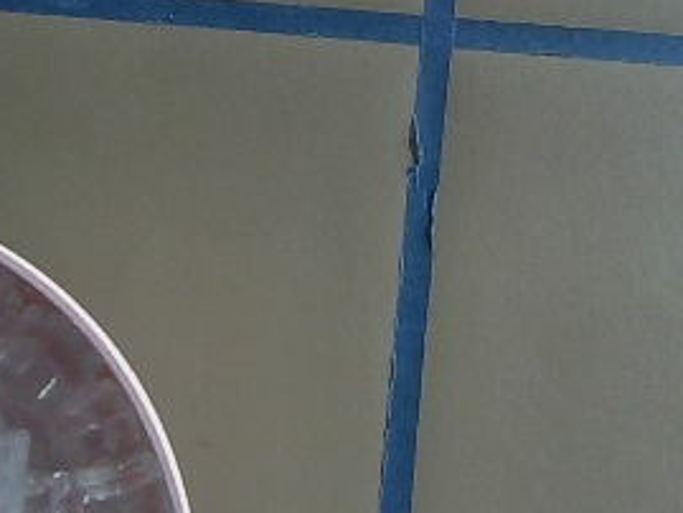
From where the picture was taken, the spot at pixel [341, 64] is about 38.1 centimetres away.
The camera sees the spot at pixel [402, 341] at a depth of 38.3 centimetres.
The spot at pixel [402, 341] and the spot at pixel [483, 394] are 3.1 centimetres apart.
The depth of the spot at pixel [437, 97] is 38.1 centimetres.
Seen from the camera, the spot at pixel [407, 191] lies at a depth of 38.2 centimetres.
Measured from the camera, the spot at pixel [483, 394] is 38.4 centimetres away.
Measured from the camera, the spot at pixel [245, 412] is 38.4 centimetres away.
